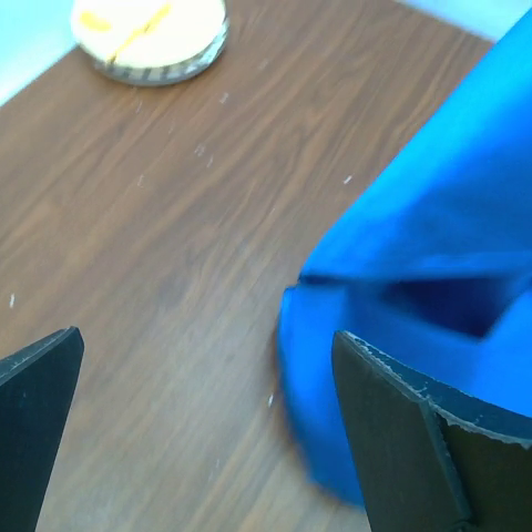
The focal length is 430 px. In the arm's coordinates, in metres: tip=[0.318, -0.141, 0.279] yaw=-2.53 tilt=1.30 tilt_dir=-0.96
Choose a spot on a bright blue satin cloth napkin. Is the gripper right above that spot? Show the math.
Bright blue satin cloth napkin: pixel (447, 268)
Going straight down, the gripper lands at: (208, 427)
Gap right in the image ~ 0.145 m
Gap up in the image ~ 0.072 m
Image right, in the arm's axes = (cos(yaw), sin(yaw)) = (cos(-2.53), sin(-2.53)) = (-0.819, -0.574)
Image up, in the arm's axes = (-sin(yaw), cos(yaw)) = (0.574, -0.819)
Move = gap right * image right + gap up * image up = 0.145 * (-0.819, -0.574) + 0.072 * (0.574, -0.819) = (-0.077, -0.142) m
Goal = tip + move = (0.318, -0.141) + (-0.077, -0.142) = (0.241, -0.283) m
Length of the move = sqrt((-0.077)**2 + (-0.142)**2) = 0.162 m
Lined up (within 0.02 m)? 0.162 >= 0.02, so no
